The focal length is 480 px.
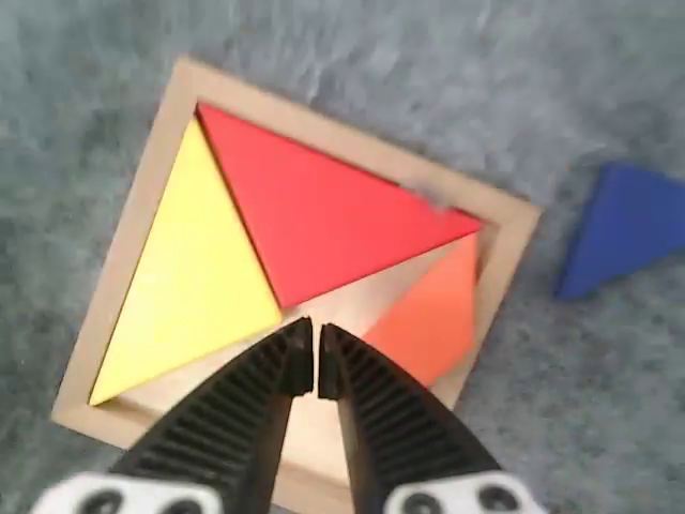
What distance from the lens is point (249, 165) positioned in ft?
0.50

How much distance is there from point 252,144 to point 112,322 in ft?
0.24

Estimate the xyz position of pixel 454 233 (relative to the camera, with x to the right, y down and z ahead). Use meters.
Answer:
(0.037, -0.006, 0.153)

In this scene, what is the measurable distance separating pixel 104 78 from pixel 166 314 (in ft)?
0.26

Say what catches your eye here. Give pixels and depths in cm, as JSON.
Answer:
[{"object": "blue triangle", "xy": [626, 223], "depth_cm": 15.1}, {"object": "red triangle", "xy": [311, 207], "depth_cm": 15.4}, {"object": "yellow triangle", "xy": [188, 282], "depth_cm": 15.8}, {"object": "square wooden tray", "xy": [512, 229], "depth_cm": 15.2}]

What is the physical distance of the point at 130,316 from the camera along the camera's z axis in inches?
6.29

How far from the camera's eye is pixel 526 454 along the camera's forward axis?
167 mm

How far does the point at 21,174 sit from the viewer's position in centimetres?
16.3

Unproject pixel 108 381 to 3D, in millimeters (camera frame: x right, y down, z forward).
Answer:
(-76, 43, 162)

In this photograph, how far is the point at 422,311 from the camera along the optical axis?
15.8cm

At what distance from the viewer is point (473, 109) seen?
0.508 feet

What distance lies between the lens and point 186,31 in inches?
6.13

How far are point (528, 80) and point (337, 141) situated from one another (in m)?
0.06

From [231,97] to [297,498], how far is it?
0.436 ft

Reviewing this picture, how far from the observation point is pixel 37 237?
0.17 meters
